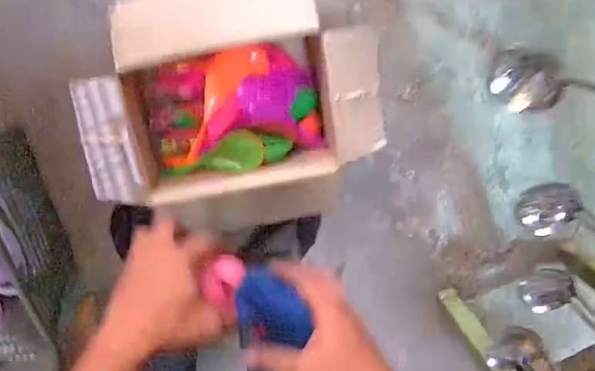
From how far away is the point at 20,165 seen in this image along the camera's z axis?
2.275 ft

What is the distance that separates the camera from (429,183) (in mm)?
945

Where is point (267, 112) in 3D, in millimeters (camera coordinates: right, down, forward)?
(-48, -115, 749)

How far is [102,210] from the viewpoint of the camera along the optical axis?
0.76 m

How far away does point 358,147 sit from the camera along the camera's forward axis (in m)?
0.75

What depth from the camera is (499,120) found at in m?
0.90

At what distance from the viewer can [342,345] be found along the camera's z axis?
14.50 inches

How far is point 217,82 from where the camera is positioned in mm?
728

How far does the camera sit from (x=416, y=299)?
1028mm

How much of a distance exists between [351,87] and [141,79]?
13.51 inches

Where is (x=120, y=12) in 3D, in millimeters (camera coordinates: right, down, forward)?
(-257, -250, 626)

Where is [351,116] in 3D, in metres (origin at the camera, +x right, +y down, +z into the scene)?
(0.084, -0.107, 0.729)

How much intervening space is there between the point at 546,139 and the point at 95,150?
88.2 centimetres

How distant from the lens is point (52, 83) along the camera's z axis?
0.72 metres
